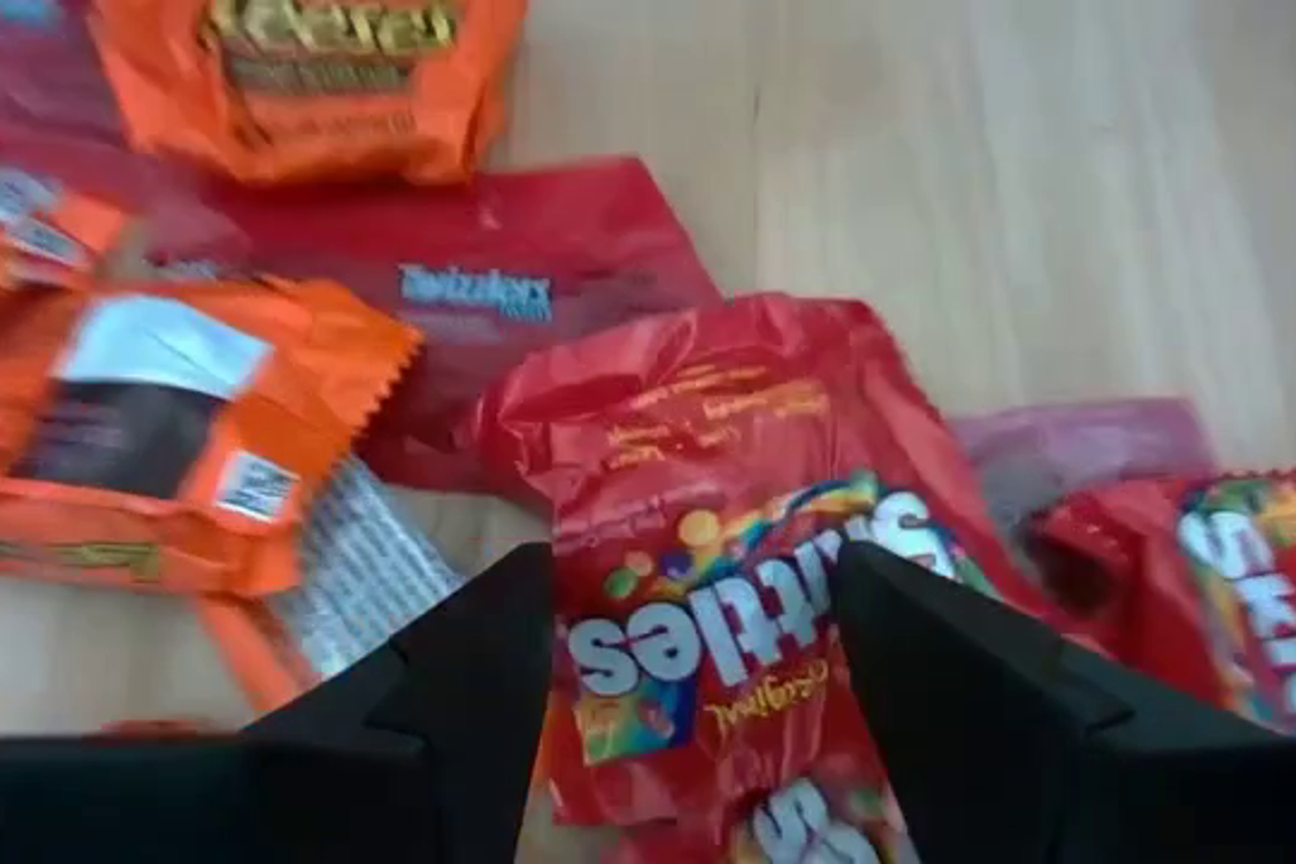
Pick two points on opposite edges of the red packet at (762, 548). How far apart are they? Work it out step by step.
Physical size ≈ 6.9 cm
Endpoints: (711, 309), (810, 766)
Size in pixels = √((810 - 711)² + (766 - 309)²) = 468 px
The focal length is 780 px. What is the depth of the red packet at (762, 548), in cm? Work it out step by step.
Distance from the camera = focal length × physical size / size in pixels = 780 × 6.9 / 468 = 11.5 cm
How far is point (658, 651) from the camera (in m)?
0.11
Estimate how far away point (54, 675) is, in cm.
12.1
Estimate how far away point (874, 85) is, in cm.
15.9
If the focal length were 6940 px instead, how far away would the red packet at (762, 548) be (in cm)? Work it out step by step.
Distance from the camera = focal length × physical size / size in pixels = 6940 × 6.9 / 468 = 102.3 cm
